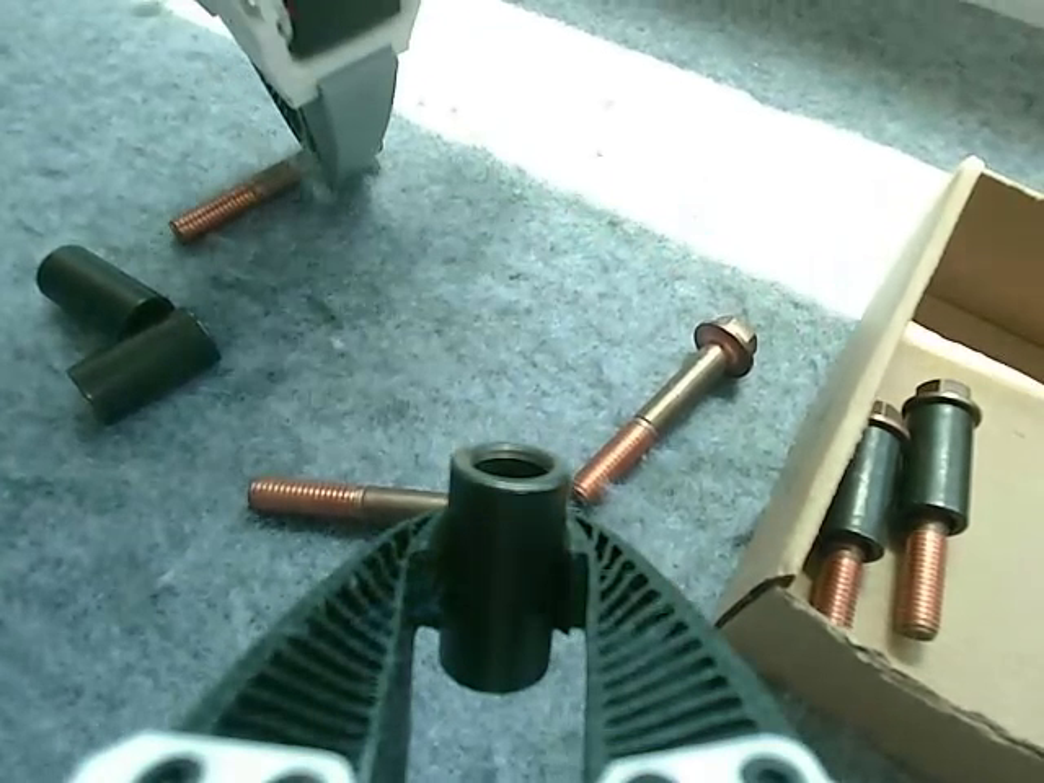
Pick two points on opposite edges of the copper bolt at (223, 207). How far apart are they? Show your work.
Physical size ≈ 4.6 cm
Edge pixels: (175, 234), (297, 168)
Apparent size = sqrt((297 - 175)^2 + (234 - 168)^2) = 139 px
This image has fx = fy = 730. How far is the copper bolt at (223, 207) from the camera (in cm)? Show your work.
Depth = focal length * physical size / apparent size = 730 * 4.6 / 139 = 24.2 cm
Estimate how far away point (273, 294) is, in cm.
22.7
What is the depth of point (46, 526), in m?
0.183
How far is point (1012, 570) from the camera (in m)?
0.202
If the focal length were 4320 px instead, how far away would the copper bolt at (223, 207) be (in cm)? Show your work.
Depth = focal length * physical size / apparent size = 4320 * 4.6 / 139 = 143.0 cm
